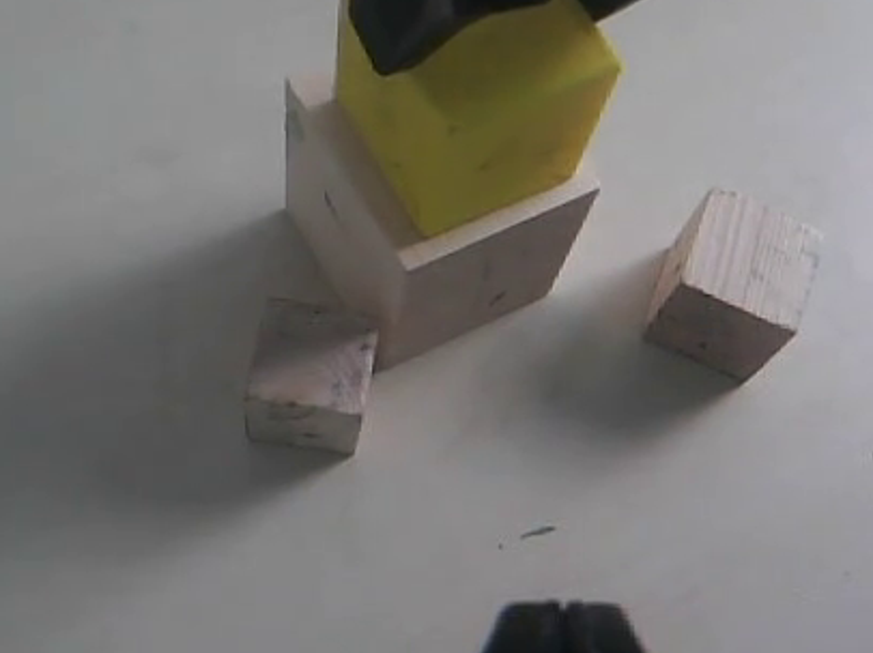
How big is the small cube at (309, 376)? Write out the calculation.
Actual size ≈ 5.1 cm
Opposite edges: (299, 445), (320, 305)
Apparent size = √((320 - 299)² + (445 - 305)²) = 142 px
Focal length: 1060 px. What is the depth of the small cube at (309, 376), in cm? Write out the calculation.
Depth = focal length · actual size / apparent size = 1060 · 5.1 / 142 = 38.1 cm
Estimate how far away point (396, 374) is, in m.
0.406
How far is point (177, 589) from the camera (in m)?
0.357
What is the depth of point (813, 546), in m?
0.420
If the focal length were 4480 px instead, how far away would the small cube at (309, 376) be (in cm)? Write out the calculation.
Depth = focal length · actual size / apparent size = 4480 · 5.1 / 142 = 160.9 cm
